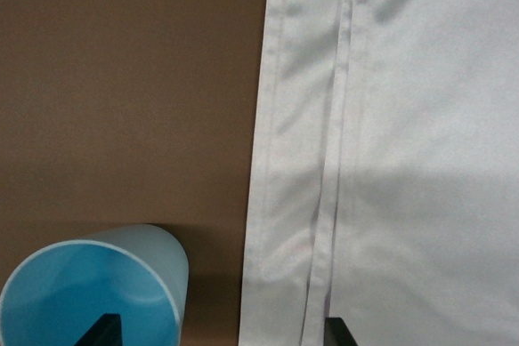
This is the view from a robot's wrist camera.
Q: Scanning the photo from its right edge to its left, does the centre come after or before the cloth near (387, 205)?
A: after
Q: Is the blue cup near (128, 271) closest to the left or right edge of the photo?
A: left
Q: Should the operator aim the camera further left or right to frame the cloth near (387, 205) in the middle?
A: right
